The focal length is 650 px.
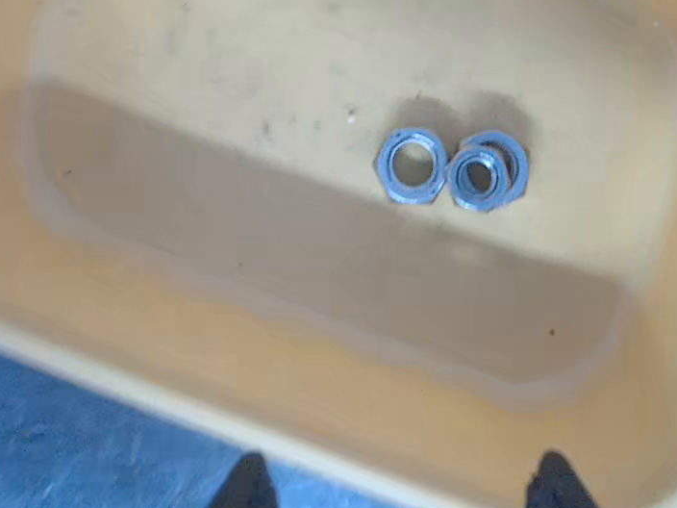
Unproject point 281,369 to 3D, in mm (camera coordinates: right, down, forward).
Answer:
(-16, 30, 203)

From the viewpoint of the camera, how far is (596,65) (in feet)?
0.68

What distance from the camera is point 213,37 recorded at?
0.22 m

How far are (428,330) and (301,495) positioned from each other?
0.218ft

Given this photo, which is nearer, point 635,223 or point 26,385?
point 635,223

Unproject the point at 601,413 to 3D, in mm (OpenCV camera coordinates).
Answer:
(83, 45, 207)

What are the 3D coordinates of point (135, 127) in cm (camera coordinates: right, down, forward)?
(-6.8, -4.2, 22.4)

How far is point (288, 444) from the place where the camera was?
17.7 centimetres

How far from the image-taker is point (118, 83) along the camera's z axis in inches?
8.78

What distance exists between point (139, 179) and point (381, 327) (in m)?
0.09

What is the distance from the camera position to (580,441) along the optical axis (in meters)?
0.20

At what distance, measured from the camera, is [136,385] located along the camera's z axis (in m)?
0.18

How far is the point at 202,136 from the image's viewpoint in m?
0.22

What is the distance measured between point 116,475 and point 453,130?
0.16 m

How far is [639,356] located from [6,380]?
0.21 metres

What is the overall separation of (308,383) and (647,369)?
4.13 inches

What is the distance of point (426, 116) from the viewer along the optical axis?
212 millimetres

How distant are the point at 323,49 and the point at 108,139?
0.259 feet

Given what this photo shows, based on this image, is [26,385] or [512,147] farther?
[26,385]

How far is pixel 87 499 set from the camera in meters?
0.24
